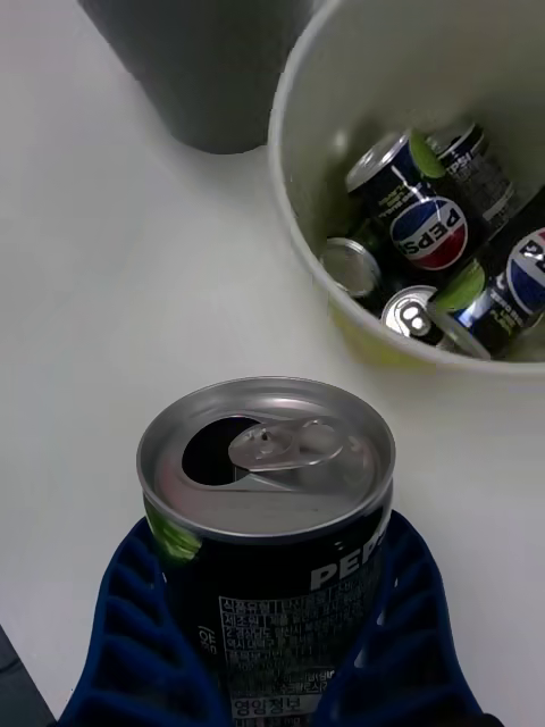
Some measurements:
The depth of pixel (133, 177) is 45 centimetres.
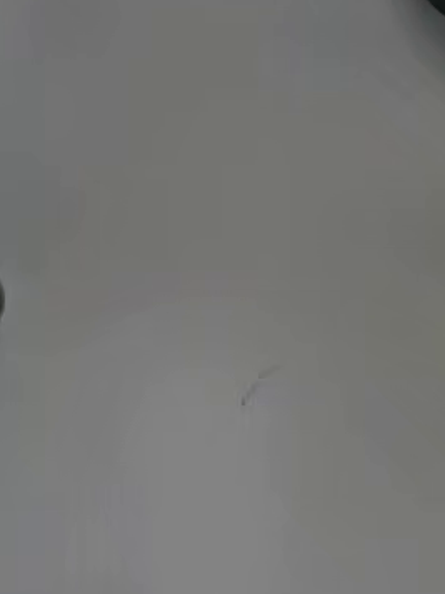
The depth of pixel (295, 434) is 34 centimetres.
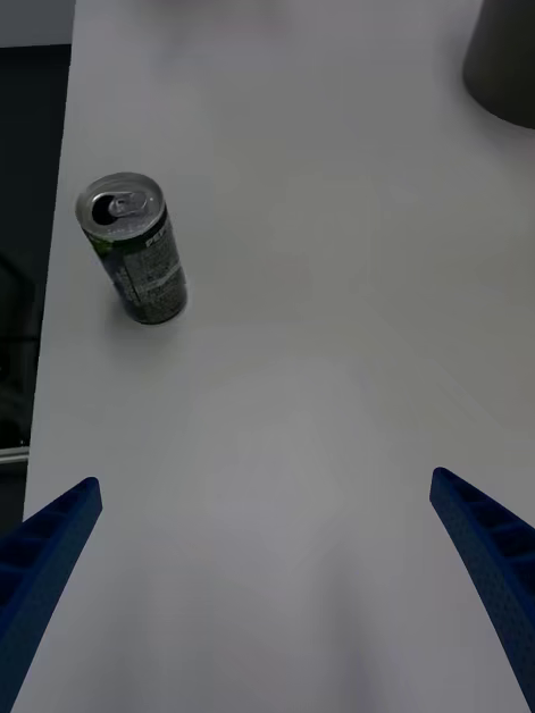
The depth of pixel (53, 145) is 142 centimetres.
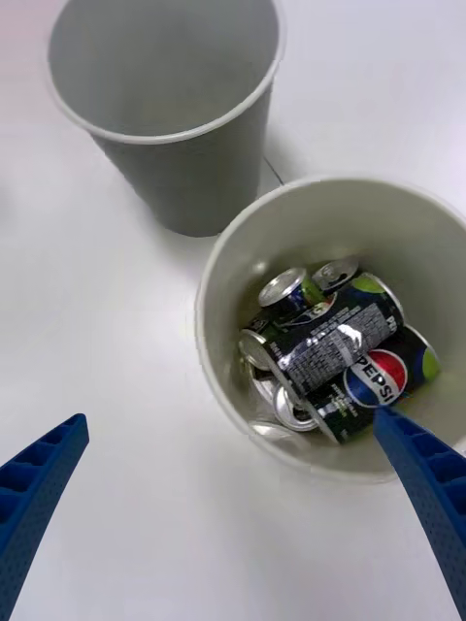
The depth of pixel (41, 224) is 53 centimetres.
